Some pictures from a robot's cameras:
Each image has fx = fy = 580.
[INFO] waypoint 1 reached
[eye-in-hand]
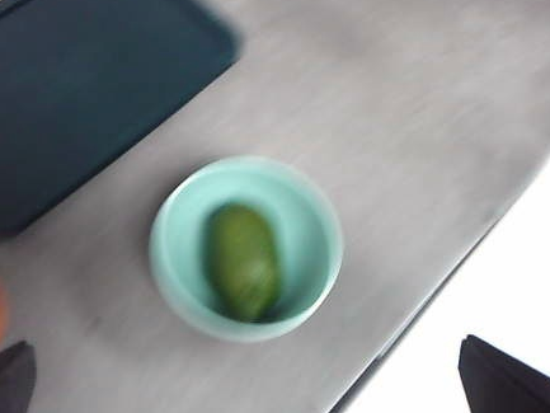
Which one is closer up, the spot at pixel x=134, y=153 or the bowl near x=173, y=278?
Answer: bowl near x=173, y=278
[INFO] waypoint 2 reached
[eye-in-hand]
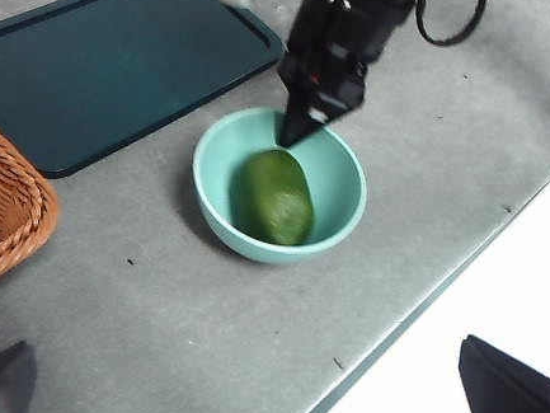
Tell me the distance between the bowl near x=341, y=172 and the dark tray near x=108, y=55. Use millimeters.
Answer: 233
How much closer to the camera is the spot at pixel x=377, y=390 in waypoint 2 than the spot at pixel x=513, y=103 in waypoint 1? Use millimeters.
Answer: 147
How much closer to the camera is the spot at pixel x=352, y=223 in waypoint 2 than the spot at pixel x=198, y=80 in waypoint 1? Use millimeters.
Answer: 87
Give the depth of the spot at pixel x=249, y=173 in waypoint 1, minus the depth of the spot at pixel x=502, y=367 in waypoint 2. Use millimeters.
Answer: 301
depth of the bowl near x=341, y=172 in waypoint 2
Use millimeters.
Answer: 434
